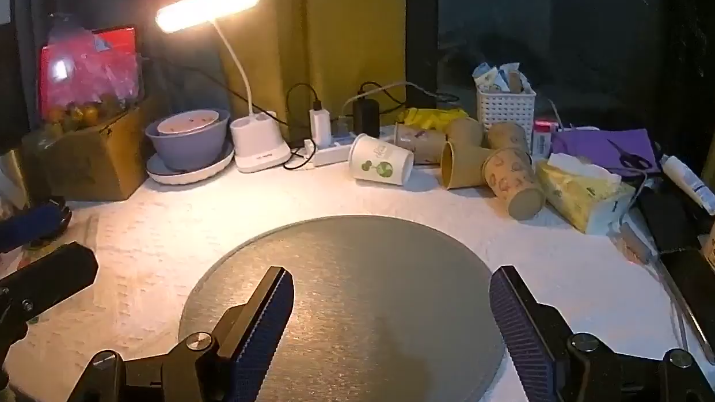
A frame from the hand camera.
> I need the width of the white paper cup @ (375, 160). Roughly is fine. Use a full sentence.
The span of the white paper cup @ (375, 160) from edge to edge is 60 millimetres.
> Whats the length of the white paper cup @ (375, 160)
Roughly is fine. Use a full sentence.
Based on the photo, the length of the white paper cup @ (375, 160) is estimated at 95 millimetres.
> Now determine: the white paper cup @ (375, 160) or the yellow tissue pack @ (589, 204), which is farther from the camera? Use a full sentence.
Depth comparison of the white paper cup @ (375, 160) and the yellow tissue pack @ (589, 204): the farther is the white paper cup.
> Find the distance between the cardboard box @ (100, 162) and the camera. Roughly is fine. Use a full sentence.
The cardboard box @ (100, 162) sits 437 millimetres from the camera.
